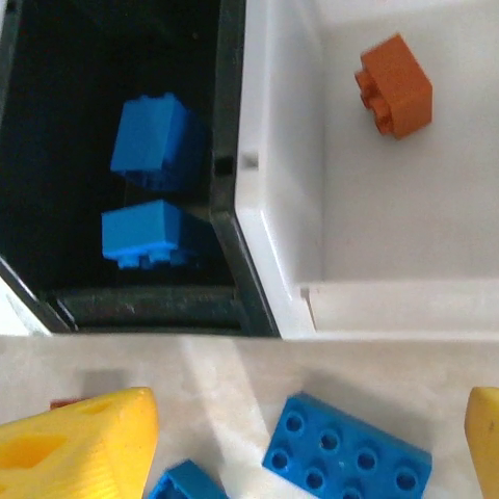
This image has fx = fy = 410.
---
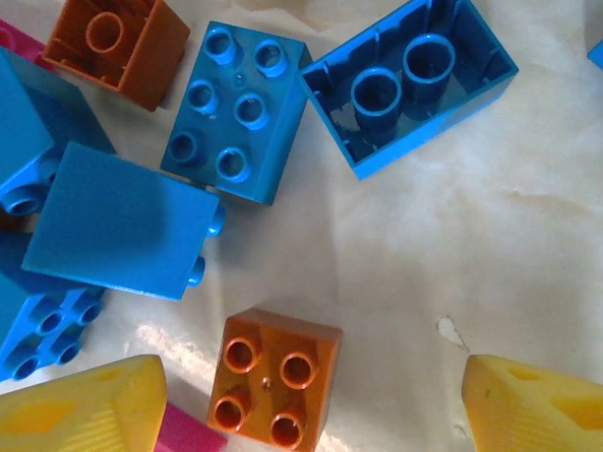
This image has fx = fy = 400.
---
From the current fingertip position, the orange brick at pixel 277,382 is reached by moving 1.0 cm to the left, 1.3 cm down and 1.0 cm forward.
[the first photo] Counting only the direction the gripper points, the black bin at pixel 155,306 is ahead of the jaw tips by 8.3 cm.
